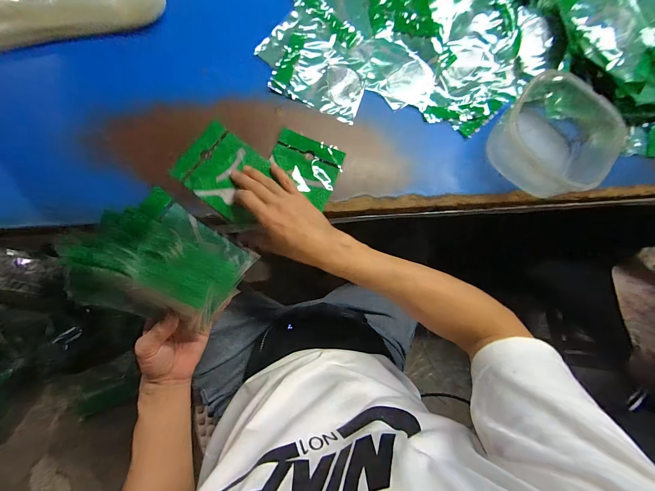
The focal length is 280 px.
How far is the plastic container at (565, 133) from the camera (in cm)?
44.2
